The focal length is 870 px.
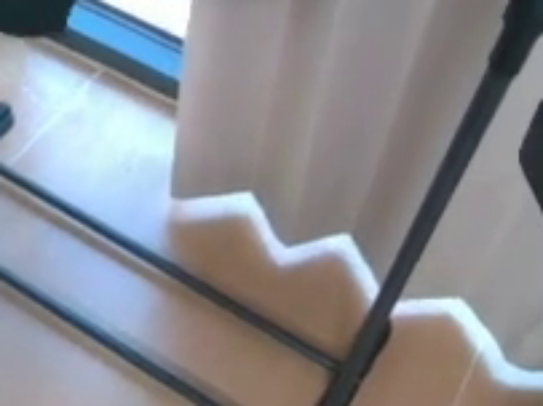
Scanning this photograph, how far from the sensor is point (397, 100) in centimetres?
120.9

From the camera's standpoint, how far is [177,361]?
1.33 meters

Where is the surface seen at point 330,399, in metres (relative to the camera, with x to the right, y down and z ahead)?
(0.077, 0.270, 1.232)

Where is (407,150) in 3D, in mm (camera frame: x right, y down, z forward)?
(182, -72, 1226)

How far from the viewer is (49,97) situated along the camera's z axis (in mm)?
1593

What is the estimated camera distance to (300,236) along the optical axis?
143.5 centimetres

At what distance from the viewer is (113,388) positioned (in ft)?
4.23

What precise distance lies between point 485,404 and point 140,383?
0.52m

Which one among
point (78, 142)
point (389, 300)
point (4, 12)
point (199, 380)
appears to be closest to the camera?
point (4, 12)

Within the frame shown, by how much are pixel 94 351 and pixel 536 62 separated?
0.75 metres

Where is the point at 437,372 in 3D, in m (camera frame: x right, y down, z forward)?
(0.249, 0.259, 1.392)

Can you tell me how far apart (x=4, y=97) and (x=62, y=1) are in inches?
31.77

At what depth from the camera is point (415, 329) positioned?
1431 millimetres

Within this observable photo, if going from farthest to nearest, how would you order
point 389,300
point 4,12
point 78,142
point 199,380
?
point 78,142 → point 199,380 → point 389,300 → point 4,12

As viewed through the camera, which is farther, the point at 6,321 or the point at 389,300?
the point at 6,321

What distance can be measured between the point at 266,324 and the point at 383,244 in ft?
0.72

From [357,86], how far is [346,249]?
394 millimetres

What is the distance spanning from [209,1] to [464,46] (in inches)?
12.65

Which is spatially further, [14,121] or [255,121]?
[14,121]

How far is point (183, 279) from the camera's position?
4.581 feet

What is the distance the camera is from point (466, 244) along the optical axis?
1294 millimetres

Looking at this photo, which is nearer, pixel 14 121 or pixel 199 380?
pixel 199 380

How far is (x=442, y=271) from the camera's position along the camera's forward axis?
4.418 ft
